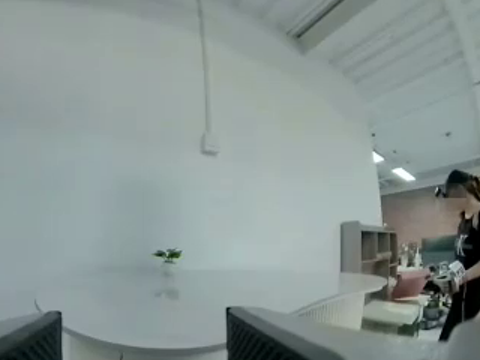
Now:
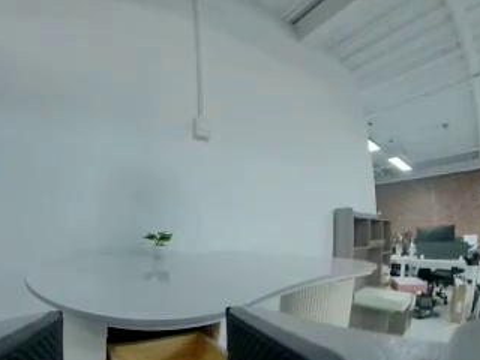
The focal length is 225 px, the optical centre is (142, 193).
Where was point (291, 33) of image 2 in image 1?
[296, 47]
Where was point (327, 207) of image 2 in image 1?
[334, 221]
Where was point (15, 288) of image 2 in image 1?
[19, 305]
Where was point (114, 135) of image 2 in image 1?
[122, 151]
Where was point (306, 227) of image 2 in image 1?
[313, 242]
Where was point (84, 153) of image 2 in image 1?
[92, 169]
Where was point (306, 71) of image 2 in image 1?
[311, 85]
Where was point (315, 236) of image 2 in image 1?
[322, 251]
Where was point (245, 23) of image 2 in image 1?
[250, 38]
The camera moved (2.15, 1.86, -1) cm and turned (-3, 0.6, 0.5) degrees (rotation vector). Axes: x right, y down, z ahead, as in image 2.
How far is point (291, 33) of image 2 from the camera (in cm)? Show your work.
In image 1: (296, 47)
Lens distortion: too large to triangulate
Depth by eye ≈ 141.2 cm
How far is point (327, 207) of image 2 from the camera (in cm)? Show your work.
In image 1: (334, 221)
Lens distortion: too large to triangulate
Depth by eye ≈ 124.5 cm
